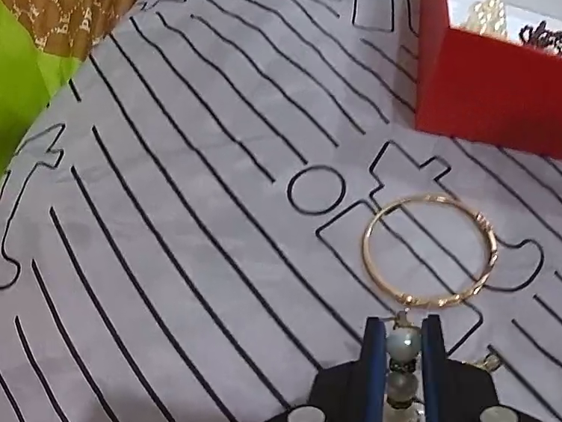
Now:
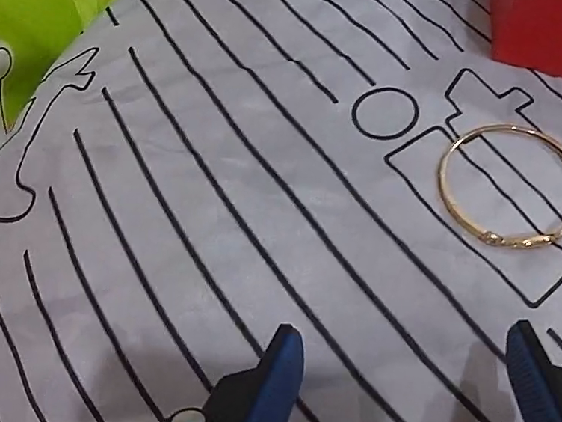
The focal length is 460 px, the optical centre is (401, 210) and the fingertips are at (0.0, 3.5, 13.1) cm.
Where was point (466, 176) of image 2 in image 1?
[386, 245]
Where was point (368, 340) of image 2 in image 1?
[303, 390]
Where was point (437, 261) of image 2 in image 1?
[361, 322]
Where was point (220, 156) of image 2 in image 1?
[176, 234]
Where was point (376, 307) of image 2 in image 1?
[310, 363]
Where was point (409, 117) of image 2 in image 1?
[337, 193]
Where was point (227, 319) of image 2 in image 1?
[190, 375]
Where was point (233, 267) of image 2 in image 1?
[192, 331]
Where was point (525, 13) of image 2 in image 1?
[442, 90]
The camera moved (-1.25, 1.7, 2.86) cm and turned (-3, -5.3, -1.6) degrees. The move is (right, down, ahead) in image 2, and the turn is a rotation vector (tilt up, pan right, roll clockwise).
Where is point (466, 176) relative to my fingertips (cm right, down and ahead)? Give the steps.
Match in image 1: (386, 245)
Lens distortion: small
Corrected for the turn = (386, 245) rotated by (3, 5.3, 1.6) degrees = (428, 221)
Parallax in y = 221 − 176 = 45 px
Pixels from centre = 221 − 210 = 11 px
Depth = (focal length × move down − pixels from centre × move ahead) / parallax = (460 × 1.7 − 11 × 2.86) / 45 = (782 − 31.46) / 45 = 750.54 / 45 = 16.7 cm
Right of the camera = (x − centre x) × depth / focal length = (466 − 401) × 16.7 / 460 = 2.4 cm
Down from the camera = (y − centre y) × depth / focal length = (176 − 210) × 16.7 / 460 = -1.2 cm
Offset = (right, down, depth) − fingertips = (2.4, -1.2, 16.7) − (0.0, 3.5, 13.1) = (2.4, -4.7, 3.6) cm
Is that point where the fingertips would close? no
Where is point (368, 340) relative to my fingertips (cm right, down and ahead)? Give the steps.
Match in image 1: (303, 390)
Lens distortion: too large to triangulate
Estimated depth ≈ 13.1 cm
Right of the camera = (x − centre x) × depth / focal length = (368 − 401) × 13.1 / 460 = -0.9 cm
Down from the camera = (y − centre y) × depth / focal length = (340 − 210) × 13.1 / 460 = 3.7 cm
Offset = (right, down, depth) − fingertips = (-0.9, 3.7, 13.1) − (0.0, 3.5, 13.1) = (-0.9, 0.2, 0.0) cm
Is that point where the fingertips would close? yes
